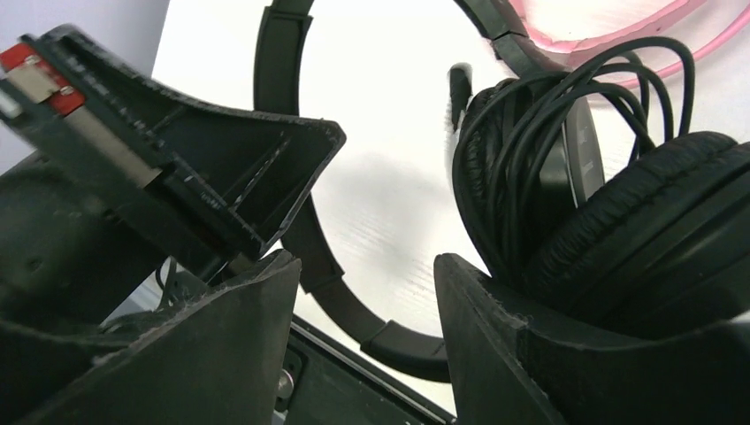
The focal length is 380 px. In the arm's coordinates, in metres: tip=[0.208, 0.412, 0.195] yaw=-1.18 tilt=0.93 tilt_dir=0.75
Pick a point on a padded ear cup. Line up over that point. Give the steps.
Padded ear cup: pixel (676, 176)
Where the gripper would land: (463, 229)
Error right in the picture ≈ 0.092 m
Error up in the picture ≈ 0.028 m
Picture right, in the arm's axes = (cos(yaw), sin(yaw)) = (cos(-1.18), sin(-1.18)) = (0.381, -0.925)
Picture up, in the arm's axes = (-sin(yaw), cos(yaw)) = (0.925, 0.381)
Move = error right × picture right + error up × picture up = 0.092 × (0.381, -0.925) + 0.028 × (0.925, 0.381) = (0.061, -0.074) m
Target = tip + move = (0.208, 0.412) + (0.061, -0.074) = (0.269, 0.338) m
Length of the move = √(0.061² + (-0.074)²) = 0.096 m
Already lined up (within 0.02 m)? 0.096 ≥ 0.02, so no
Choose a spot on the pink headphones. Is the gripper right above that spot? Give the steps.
Pink headphones: pixel (577, 50)
Where the gripper would land: (463, 229)
Error right in the picture ≈ 0.079 m
Error up in the picture ≈ 0.119 m
Picture right, in the arm's axes = (cos(yaw), sin(yaw)) = (cos(-1.18), sin(-1.18)) = (0.381, -0.925)
Picture up, in the arm's axes = (-sin(yaw), cos(yaw)) = (0.925, 0.381)
Move = error right × picture right + error up × picture up = 0.079 × (0.381, -0.925) + 0.119 × (0.925, 0.381) = (0.140, -0.028) m
Target = tip + move = (0.208, 0.412) + (0.140, -0.028) = (0.348, 0.384) m
Length of the move = √(0.140² + (-0.028)²) = 0.143 m
Lined up (within 0.02 m)? 0.143 ≥ 0.02, so no
